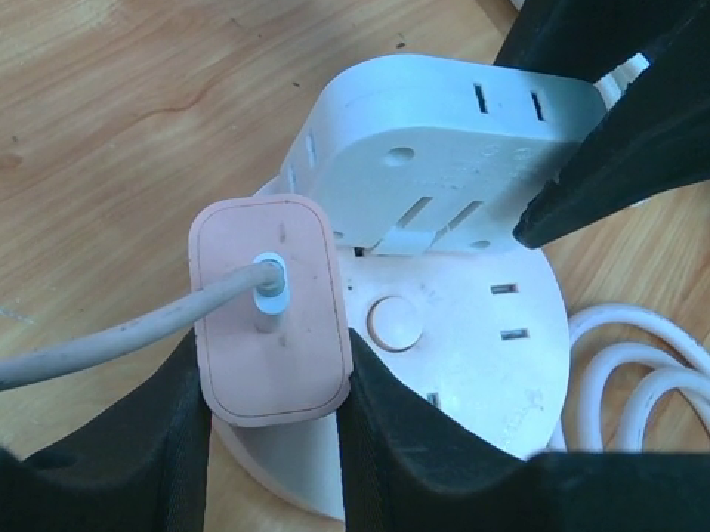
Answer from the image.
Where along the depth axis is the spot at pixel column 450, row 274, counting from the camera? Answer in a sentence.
The depth of the spot at pixel column 450, row 274 is 17.7 centimetres.
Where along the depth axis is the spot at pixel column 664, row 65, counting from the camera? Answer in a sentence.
The depth of the spot at pixel column 664, row 65 is 10.1 centimetres.
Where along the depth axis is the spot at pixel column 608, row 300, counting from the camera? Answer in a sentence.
The depth of the spot at pixel column 608, row 300 is 25.3 centimetres.
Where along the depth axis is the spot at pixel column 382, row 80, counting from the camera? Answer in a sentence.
The depth of the spot at pixel column 382, row 80 is 11.8 centimetres.
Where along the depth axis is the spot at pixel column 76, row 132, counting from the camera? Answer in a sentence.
The depth of the spot at pixel column 76, row 132 is 18.5 centimetres.
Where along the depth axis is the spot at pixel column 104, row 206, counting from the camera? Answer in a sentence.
The depth of the spot at pixel column 104, row 206 is 18.1 centimetres.
